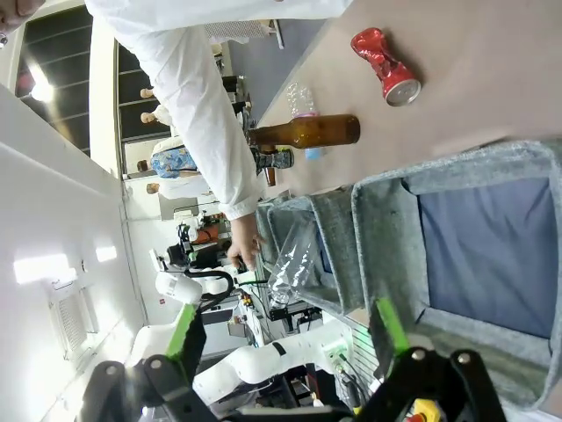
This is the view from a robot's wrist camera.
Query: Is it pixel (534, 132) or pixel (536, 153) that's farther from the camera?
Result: Pixel (534, 132).
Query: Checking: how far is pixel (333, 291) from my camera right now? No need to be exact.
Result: 67 cm.
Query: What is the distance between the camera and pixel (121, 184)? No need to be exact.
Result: 593 cm.
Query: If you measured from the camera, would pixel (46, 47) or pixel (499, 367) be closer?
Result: Pixel (499, 367).
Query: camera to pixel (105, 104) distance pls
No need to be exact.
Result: 540 cm.
